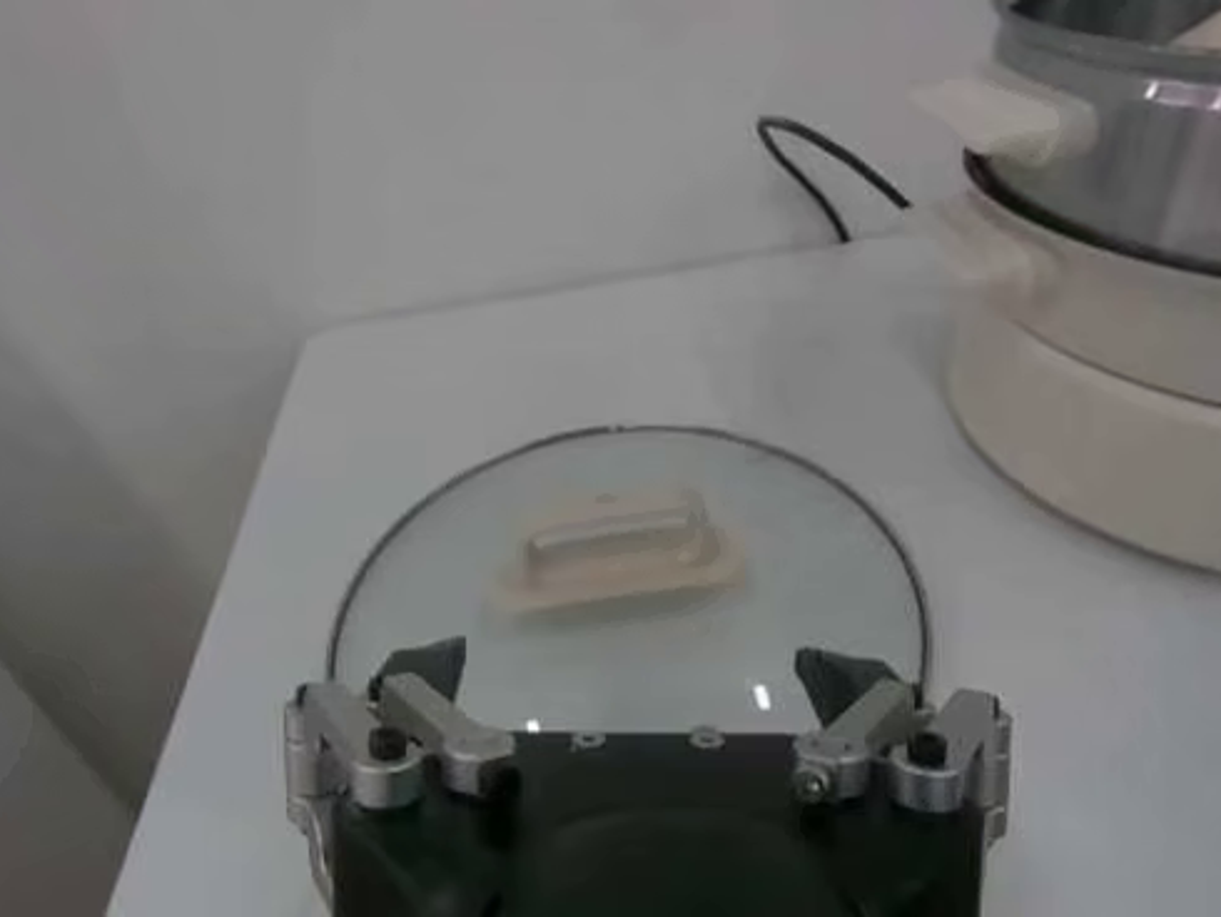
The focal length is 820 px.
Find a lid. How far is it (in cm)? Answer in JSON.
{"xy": [639, 559], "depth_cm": 37.3}
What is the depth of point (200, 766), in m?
0.366
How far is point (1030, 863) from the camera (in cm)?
28.9
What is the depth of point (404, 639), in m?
0.398
